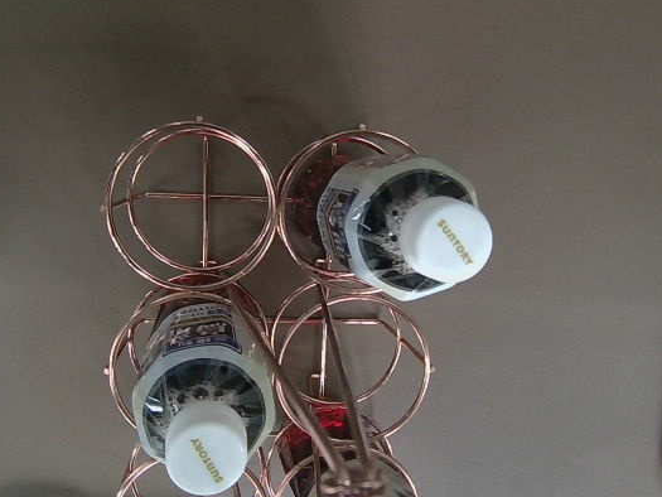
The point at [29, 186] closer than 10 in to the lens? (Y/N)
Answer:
N
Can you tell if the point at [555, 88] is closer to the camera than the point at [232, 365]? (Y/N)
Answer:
N
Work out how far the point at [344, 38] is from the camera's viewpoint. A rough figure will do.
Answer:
Maybe 16 in.
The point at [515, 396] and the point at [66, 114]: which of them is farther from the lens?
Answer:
The point at [515, 396], it's more distant.
